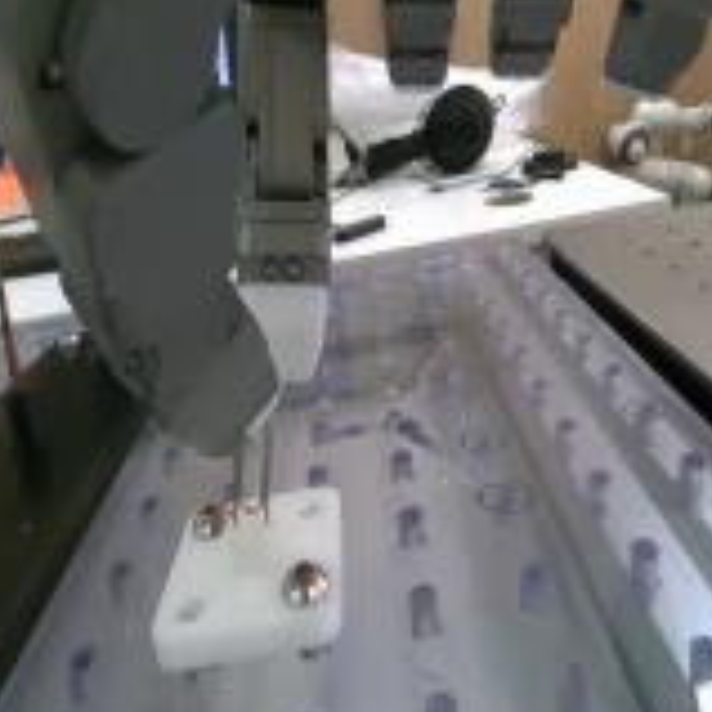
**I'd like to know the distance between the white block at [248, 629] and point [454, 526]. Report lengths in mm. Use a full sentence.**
The distance from the white block at [248, 629] to point [454, 526] is 54 mm.

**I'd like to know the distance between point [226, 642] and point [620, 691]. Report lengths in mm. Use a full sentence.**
The distance from point [226, 642] to point [620, 691] is 76 mm.

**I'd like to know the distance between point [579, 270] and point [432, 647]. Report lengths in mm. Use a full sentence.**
The distance from point [579, 270] to point [432, 647] is 210 mm.

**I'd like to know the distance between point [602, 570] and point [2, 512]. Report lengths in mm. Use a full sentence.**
The distance from point [602, 570] to point [2, 512] is 161 mm.

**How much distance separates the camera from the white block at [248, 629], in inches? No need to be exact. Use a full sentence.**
Seen from the camera, the white block at [248, 629] lies at a depth of 5 in.

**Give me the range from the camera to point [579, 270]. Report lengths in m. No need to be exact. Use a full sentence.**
From where the picture was taken, point [579, 270] is about 0.30 m away.

